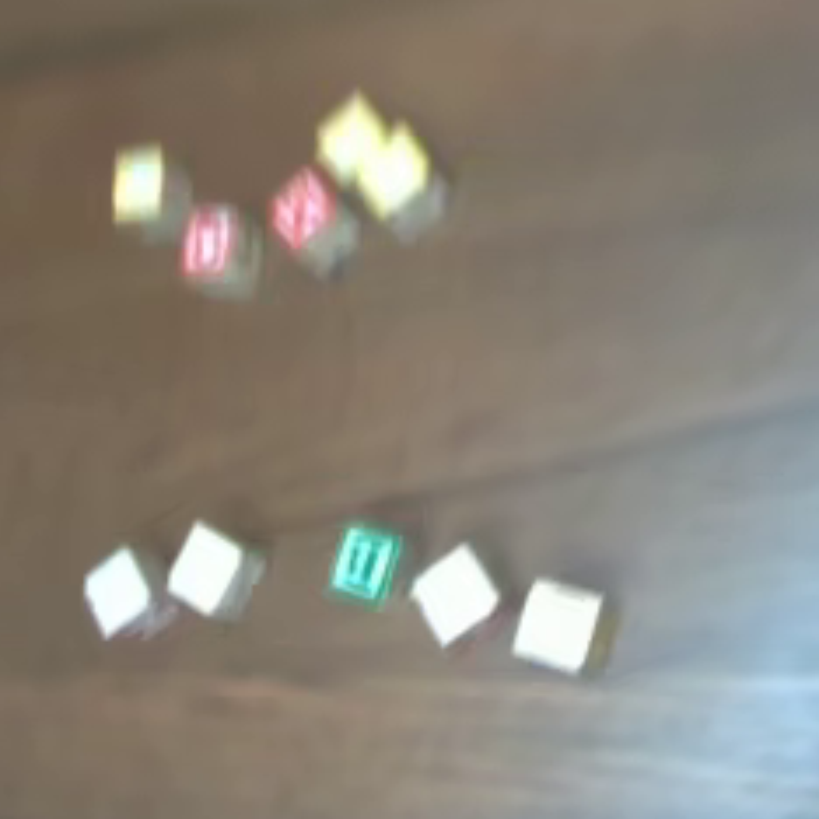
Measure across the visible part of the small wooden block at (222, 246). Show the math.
Physical size ≈ 4.5 cm
Opposite edges: (222, 208), (222, 295)
Size in pixels = 295 − 208 = 87 px
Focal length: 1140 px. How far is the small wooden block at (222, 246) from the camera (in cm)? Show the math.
Distance from the camera = focal length × physical size ÷ size in pixels = 1140 × 4.5 ÷ 87 = 59.0 cm
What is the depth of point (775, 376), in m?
0.491
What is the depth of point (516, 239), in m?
0.554
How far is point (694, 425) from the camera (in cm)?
49.9
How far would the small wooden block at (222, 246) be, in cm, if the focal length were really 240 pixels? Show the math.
Distance from the camera = focal length × physical size ÷ size in pixels = 240 × 4.5 ÷ 87 = 12.4 cm
